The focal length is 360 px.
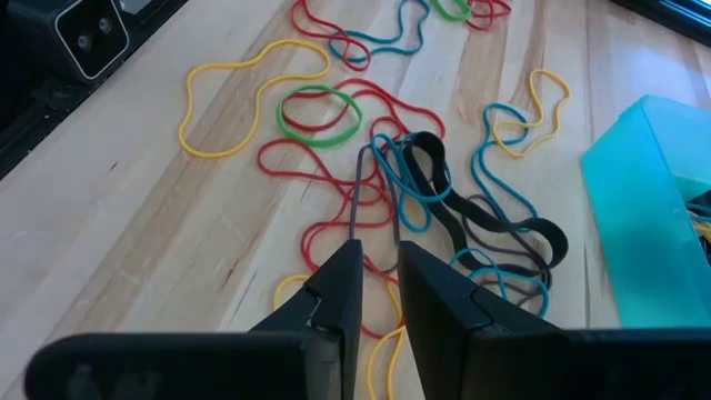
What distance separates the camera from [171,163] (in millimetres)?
223

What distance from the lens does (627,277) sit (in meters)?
0.253

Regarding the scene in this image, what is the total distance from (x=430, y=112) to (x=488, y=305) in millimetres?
248

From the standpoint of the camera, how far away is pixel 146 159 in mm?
220

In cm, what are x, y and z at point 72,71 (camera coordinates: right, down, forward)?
(-16.5, -7.5, 21.1)

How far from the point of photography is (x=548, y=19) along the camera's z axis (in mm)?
416

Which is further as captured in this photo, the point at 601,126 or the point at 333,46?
the point at 601,126

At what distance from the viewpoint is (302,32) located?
11.98 inches

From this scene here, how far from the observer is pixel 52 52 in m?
0.201

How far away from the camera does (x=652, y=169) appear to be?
24.4 centimetres

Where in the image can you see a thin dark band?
(372, 195)

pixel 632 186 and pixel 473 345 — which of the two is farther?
pixel 632 186

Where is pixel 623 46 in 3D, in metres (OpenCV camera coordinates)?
(0.327, -0.184, 0.432)

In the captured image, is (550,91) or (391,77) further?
(550,91)

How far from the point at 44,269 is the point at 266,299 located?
11.1 centimetres

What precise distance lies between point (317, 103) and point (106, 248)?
16.5 centimetres

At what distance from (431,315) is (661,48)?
0.570m

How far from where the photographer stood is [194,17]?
11.12 inches
